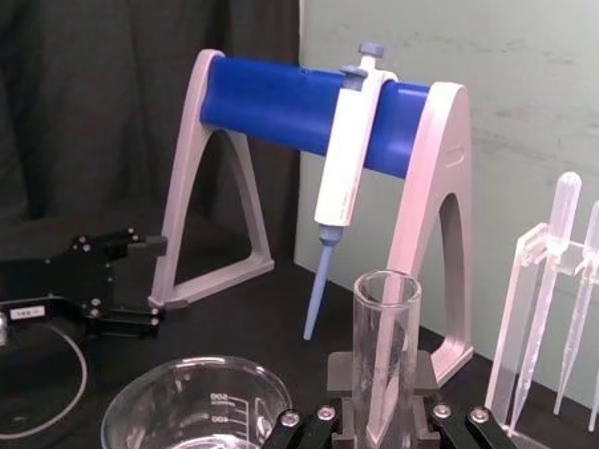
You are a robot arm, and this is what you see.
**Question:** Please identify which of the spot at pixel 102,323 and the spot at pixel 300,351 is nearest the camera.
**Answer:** The spot at pixel 102,323

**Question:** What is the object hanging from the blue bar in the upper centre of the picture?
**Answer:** It is a white and blue micropipette.

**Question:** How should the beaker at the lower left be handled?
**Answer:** Gently and kept upright.

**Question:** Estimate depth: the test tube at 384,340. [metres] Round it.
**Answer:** 0.13 metres

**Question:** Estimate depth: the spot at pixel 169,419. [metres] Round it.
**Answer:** 0.33 metres

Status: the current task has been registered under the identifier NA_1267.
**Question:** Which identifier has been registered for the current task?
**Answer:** NA_1267

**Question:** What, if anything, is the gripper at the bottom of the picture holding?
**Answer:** A clear, cylindrical tube.

